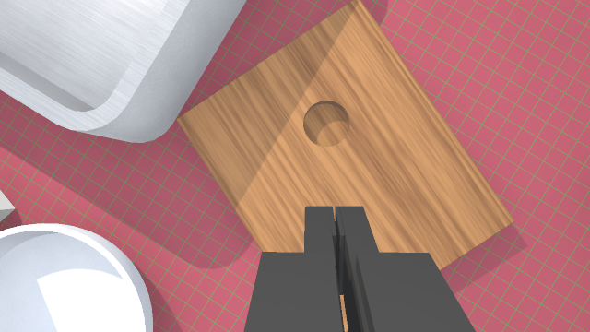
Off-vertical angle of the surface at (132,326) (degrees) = 90 deg
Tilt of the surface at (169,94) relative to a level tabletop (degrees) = 90 deg
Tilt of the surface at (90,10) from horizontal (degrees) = 0 deg
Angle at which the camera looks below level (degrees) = 87 deg
